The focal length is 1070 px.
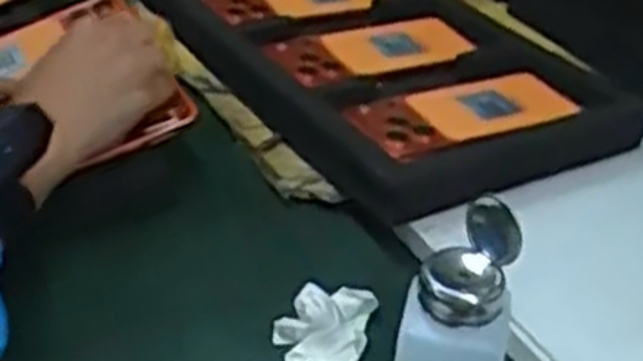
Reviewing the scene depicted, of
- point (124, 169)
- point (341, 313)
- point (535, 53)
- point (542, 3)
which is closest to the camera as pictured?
point (341, 313)

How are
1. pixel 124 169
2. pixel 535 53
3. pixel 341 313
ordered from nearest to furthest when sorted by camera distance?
1. pixel 341 313
2. pixel 124 169
3. pixel 535 53

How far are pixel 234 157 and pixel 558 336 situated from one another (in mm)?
260

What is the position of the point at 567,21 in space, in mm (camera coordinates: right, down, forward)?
(226, -146, 975)

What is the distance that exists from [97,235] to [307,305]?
13.0 cm

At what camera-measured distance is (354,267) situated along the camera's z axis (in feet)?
2.076

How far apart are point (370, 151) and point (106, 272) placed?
0.174 meters

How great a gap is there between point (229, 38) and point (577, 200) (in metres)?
0.301

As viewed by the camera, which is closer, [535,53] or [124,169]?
[124,169]

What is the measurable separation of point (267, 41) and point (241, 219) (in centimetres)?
21.6

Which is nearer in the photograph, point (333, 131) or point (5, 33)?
point (333, 131)

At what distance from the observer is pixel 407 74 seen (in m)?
0.792

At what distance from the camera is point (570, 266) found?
631mm

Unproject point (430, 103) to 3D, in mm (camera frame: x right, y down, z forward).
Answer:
(79, -55, 766)

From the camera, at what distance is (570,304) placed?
1.984ft

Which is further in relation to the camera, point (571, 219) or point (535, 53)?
point (535, 53)

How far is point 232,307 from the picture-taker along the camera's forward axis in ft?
1.999

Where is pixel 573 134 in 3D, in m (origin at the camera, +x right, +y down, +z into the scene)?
(0.167, -0.031, 0.705)

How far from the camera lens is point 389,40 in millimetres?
860

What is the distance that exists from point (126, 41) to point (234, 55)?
18.0cm

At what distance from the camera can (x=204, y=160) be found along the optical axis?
27.85 inches

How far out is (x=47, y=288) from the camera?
1.935ft

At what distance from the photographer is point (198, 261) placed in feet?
2.040
